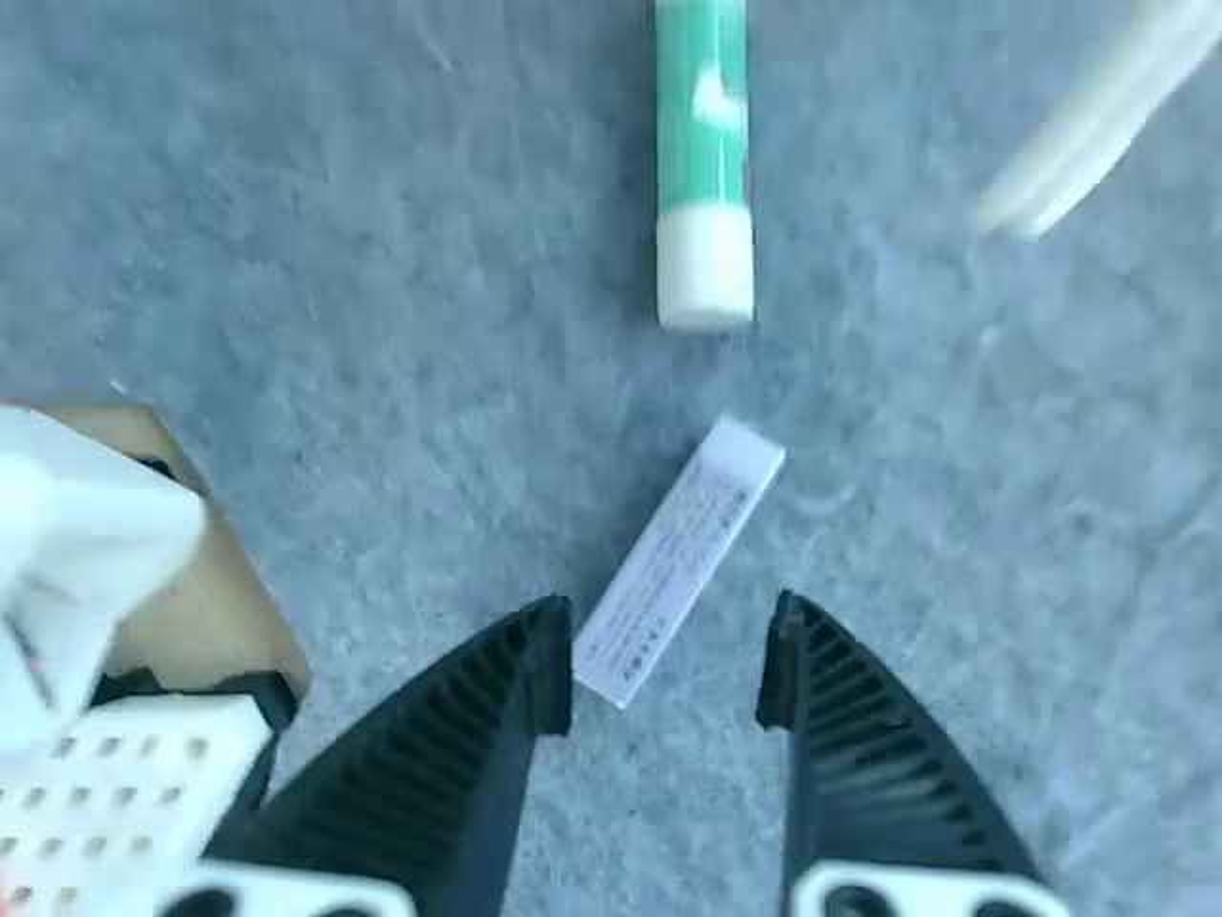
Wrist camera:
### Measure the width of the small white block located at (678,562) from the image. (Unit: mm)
Around 16 mm across.

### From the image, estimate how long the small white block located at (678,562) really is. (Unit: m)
close to 0.060 m

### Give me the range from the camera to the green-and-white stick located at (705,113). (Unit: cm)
The green-and-white stick located at (705,113) sits about 17.8 cm away.

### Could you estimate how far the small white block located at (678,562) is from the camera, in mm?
About 169 mm from the camera.

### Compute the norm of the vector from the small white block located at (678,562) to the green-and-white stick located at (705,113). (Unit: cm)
Approximately 9.2 cm.

